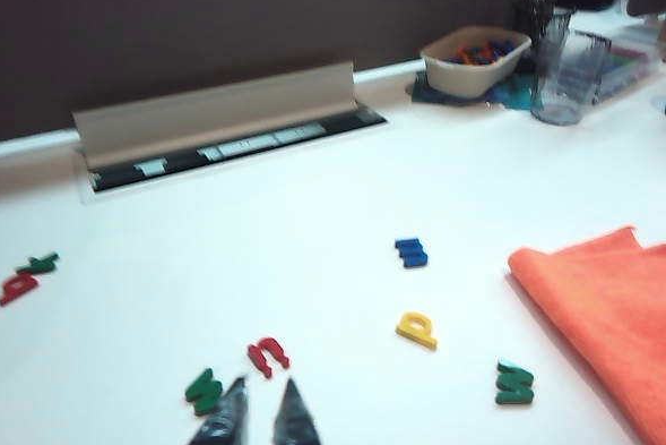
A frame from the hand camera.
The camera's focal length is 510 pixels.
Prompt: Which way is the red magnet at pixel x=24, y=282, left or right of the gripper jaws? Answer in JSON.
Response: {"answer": "left"}

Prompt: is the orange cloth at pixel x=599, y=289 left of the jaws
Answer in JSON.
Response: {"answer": false}

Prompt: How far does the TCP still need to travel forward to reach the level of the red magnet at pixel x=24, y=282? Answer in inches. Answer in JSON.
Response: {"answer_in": 10.9}

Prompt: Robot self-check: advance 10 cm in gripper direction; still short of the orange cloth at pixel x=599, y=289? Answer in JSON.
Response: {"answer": true}

